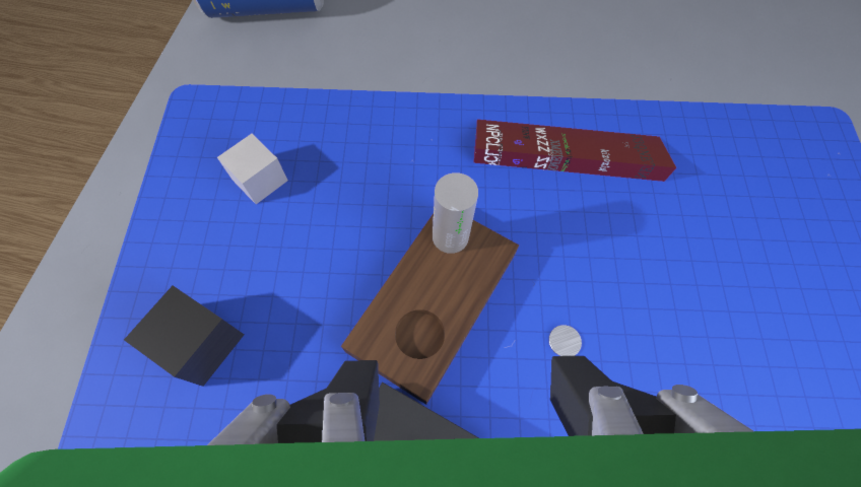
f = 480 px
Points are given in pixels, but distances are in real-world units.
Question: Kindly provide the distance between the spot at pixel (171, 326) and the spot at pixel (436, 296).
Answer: 17.0 centimetres.

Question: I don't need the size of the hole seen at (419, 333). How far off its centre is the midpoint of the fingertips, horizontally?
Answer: 6.0 centimetres.

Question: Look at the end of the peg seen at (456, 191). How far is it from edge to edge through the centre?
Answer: 2.7 centimetres.

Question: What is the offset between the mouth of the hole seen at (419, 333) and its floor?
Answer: 0.9 centimetres.

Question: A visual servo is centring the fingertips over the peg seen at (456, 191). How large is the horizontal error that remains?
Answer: 13.1 centimetres.

